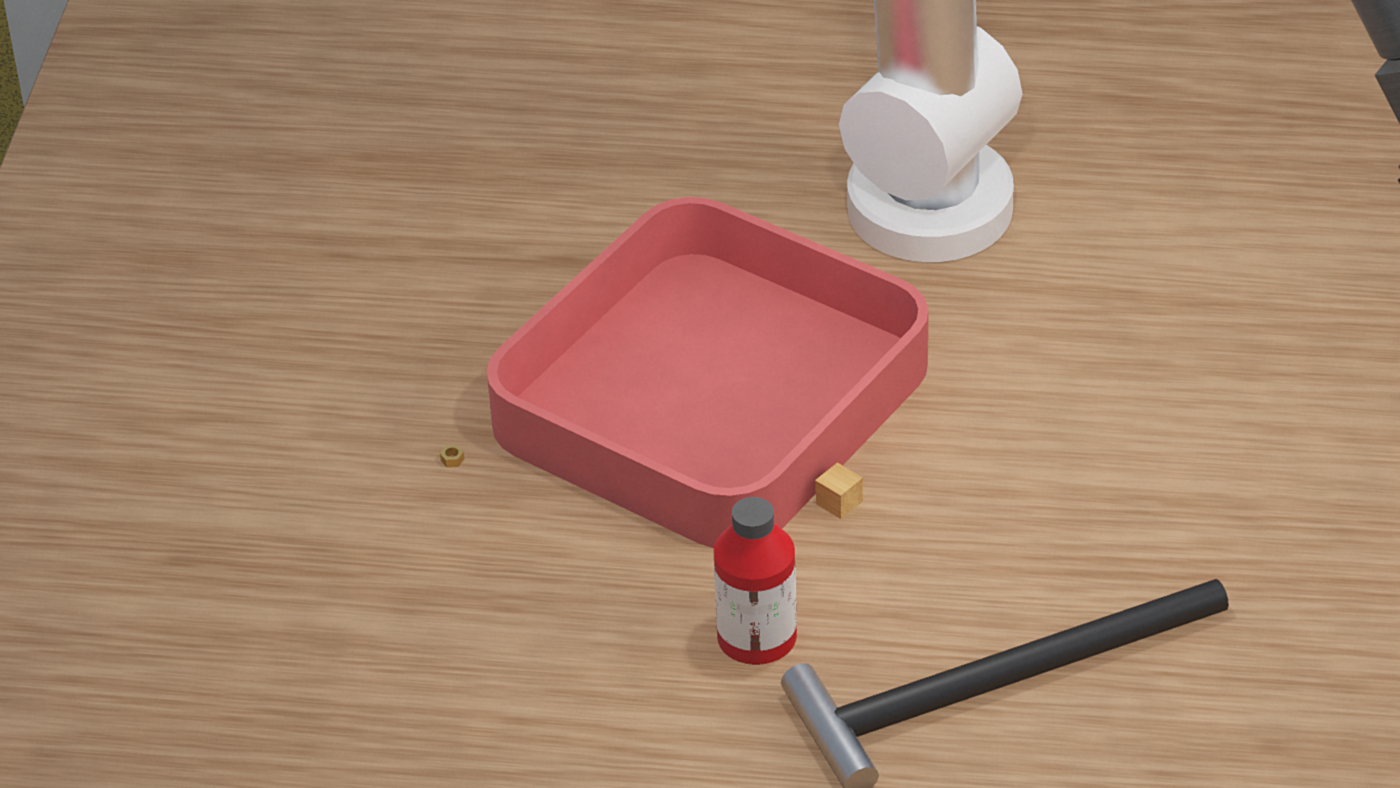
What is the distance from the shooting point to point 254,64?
339.5cm

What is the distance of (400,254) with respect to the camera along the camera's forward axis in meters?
3.201

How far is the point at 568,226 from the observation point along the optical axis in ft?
10.565

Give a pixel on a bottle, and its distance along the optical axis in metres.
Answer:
(755, 586), 2.794 metres

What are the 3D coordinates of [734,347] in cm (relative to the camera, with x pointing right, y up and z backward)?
(2.7, 3.7, -309.9)

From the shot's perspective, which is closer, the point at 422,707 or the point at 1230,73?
the point at 422,707

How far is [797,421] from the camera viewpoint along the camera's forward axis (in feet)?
9.954

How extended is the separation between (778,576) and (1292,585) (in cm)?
39.4

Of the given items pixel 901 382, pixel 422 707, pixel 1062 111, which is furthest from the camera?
pixel 1062 111

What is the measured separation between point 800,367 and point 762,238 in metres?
0.119

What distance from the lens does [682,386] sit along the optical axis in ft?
10.065

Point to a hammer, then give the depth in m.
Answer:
(978,677), 2.801 m

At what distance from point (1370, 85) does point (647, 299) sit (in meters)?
0.663

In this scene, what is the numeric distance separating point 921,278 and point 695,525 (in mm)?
348

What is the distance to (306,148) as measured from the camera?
3.307 meters

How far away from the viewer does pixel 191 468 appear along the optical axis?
3.022 m

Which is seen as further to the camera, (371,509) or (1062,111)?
(1062,111)

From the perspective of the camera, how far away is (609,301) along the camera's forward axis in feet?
10.275

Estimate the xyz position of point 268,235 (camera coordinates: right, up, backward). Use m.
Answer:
(-0.356, 0.131, -3.224)
